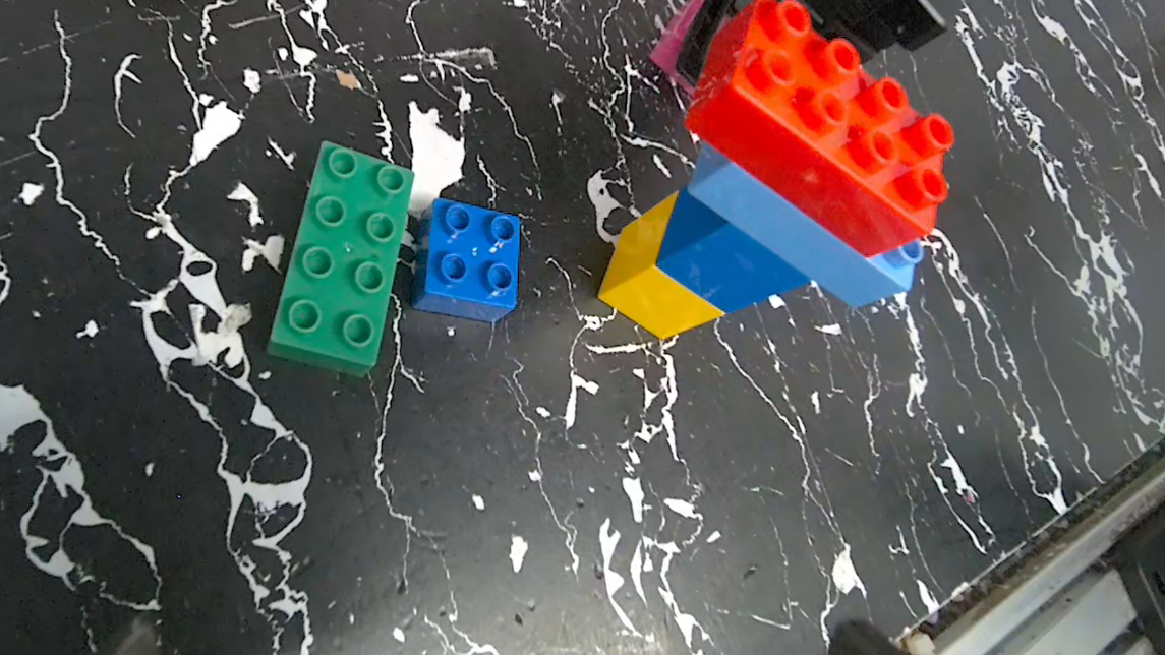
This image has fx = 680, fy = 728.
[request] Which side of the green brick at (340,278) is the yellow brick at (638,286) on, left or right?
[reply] right
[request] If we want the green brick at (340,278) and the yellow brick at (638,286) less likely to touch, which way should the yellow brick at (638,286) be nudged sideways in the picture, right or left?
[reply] right
